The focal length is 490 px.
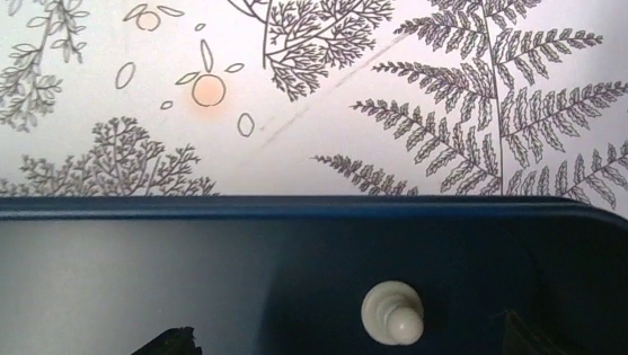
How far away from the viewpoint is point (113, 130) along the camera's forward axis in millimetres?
133

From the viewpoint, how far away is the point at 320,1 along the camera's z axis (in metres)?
0.138

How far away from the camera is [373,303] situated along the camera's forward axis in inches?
4.73

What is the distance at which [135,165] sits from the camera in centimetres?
13.2

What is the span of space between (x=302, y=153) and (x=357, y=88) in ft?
0.079

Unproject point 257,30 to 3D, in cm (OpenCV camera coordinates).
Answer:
(-1.5, -4.1, 13.7)

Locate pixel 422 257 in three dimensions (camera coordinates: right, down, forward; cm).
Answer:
(2.9, 2.1, 12.7)

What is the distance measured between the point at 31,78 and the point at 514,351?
137 mm

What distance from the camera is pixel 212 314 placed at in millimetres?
125

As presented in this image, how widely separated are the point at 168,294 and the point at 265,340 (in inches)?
1.08

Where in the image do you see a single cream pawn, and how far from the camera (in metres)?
(394, 313), 0.106 metres

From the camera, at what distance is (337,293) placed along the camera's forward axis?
0.126m

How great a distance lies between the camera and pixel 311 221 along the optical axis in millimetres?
128

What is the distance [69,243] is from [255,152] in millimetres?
52

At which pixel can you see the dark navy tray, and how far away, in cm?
(98, 281), 12.6 cm

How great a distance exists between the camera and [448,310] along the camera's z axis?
0.125 m
